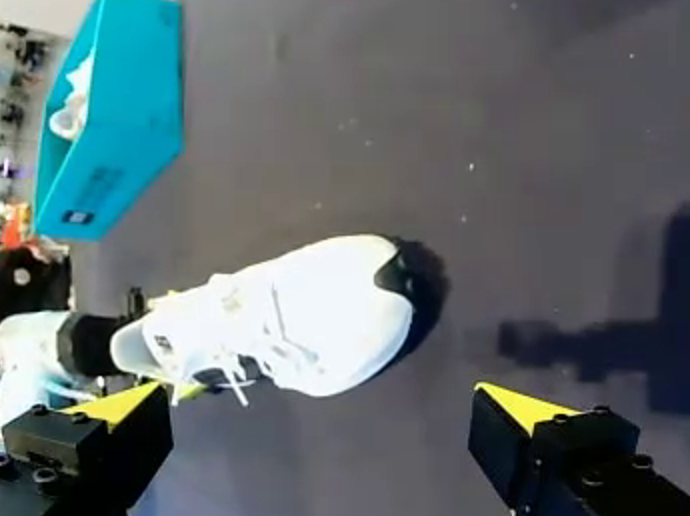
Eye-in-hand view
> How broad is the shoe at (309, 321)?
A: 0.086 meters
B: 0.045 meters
A: 0.086 meters
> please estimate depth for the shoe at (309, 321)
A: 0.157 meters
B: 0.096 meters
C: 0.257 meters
C: 0.257 meters
